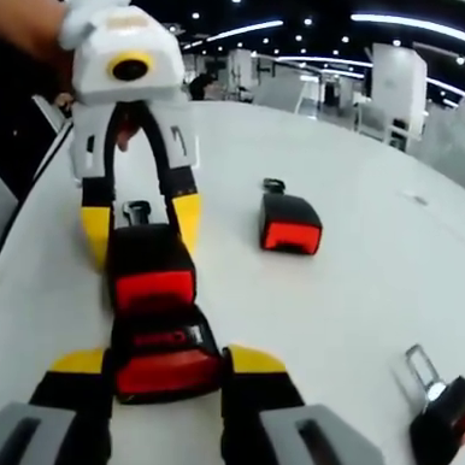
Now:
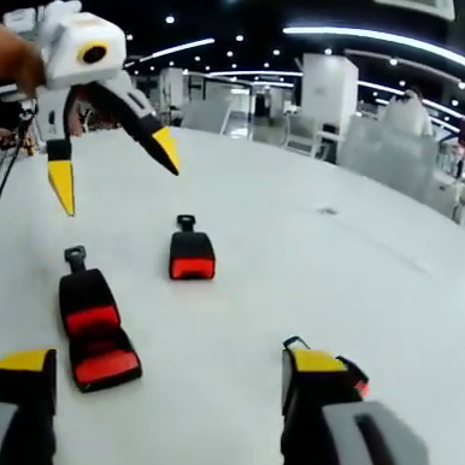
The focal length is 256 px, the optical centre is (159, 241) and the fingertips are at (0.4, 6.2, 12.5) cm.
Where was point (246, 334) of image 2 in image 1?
[359, 333]
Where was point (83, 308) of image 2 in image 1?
[143, 271]
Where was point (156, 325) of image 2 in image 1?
[243, 303]
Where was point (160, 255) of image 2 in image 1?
[247, 219]
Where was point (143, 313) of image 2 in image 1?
[227, 286]
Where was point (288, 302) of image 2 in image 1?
[400, 297]
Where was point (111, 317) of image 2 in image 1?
[184, 287]
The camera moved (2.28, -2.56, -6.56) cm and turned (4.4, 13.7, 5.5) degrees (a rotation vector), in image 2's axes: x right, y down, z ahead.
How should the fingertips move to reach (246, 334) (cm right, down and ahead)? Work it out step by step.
Match in image 1: (359, 333)
Lens distortion: too large to triangulate
Depth by eye ≈ 21.0 cm
Right of the camera ≈ 7.8 cm
Down from the camera ≈ 8.4 cm
From the fingertips = (right, down, depth) − fingertips = (7.8, 8.4, 21.0) − (0.4, 6.2, 12.5) = (7.4, 2.2, 8.5) cm
Would closing now pinch that exact spot? no
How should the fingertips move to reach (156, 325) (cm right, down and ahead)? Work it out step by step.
Match in image 1: (243, 303)
Lens distortion: too large to triangulate
Depth by eye ≈ 22.2 cm
Right of the camera ≈ -0.3 cm
Down from the camera ≈ 7.7 cm
From the fingertips = (right, down, depth) − fingertips = (-0.3, 7.7, 22.2) − (0.4, 6.2, 12.5) = (-0.7, 1.5, 9.7) cm
Would closing now pinch that exact spot? no
